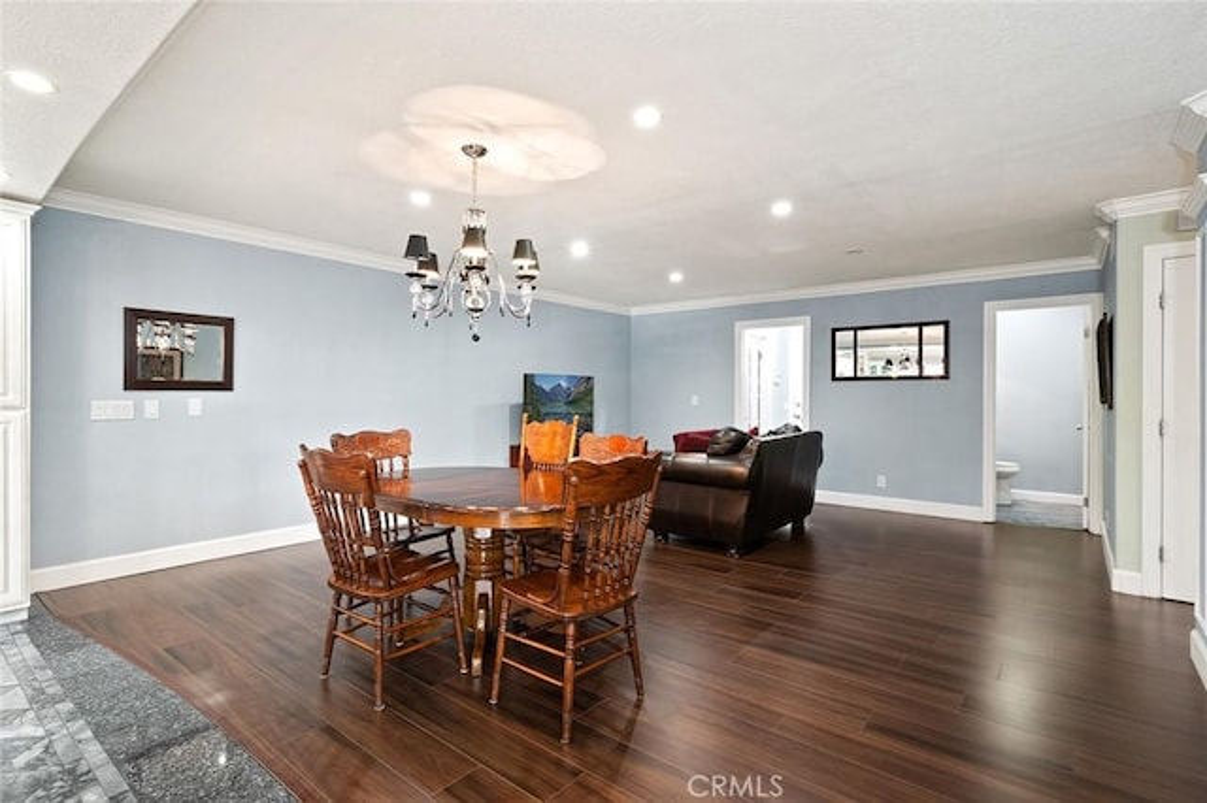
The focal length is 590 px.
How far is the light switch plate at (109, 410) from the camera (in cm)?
395.0
